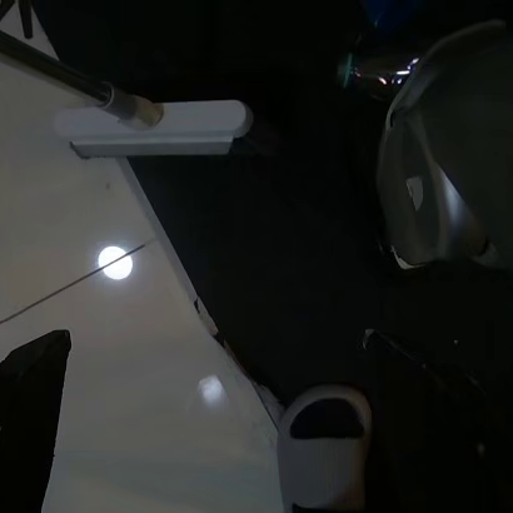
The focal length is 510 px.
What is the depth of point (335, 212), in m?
0.552
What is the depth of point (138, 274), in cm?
63.5
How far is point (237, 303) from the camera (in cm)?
60.8
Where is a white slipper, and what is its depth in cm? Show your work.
Pixel: (323, 469)
Opposite edges: (279, 464), (364, 464)
Size in pixels = 364 − 279 = 85 px
True size ≈ 9.9 cm
Depth = focal length × true size ÷ size in pixels = 510 × 9.9 ÷ 85 = 59.4 cm
